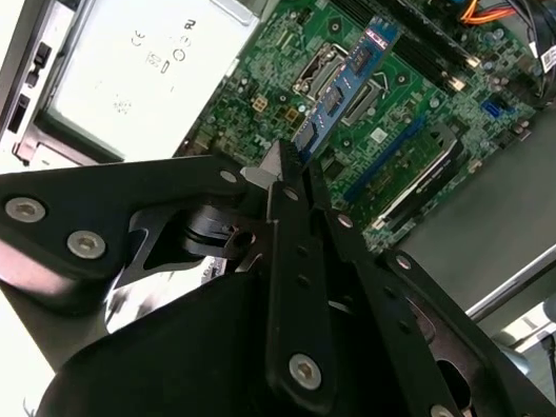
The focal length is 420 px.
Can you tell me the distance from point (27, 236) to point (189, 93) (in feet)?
0.59

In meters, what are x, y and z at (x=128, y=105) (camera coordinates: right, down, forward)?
(-0.087, -0.060, 0.239)

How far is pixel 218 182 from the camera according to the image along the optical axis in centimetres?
11.4

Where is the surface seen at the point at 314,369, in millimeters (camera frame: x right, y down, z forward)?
(6, 26, 69)

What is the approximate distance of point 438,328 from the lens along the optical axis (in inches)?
4.26

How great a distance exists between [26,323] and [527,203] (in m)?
0.37

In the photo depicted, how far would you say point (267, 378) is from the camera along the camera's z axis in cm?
6.4

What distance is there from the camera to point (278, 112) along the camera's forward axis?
15.13 inches

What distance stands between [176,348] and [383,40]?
11.5 cm

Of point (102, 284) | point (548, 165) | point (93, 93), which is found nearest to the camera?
point (102, 284)

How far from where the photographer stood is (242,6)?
21.1 centimetres

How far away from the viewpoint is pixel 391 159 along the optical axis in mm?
387

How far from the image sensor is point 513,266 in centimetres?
31.6

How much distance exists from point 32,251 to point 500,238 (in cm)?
35.4

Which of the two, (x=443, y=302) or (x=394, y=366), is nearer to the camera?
(x=394, y=366)

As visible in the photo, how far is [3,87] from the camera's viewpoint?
0.723ft

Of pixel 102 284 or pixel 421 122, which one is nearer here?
pixel 102 284

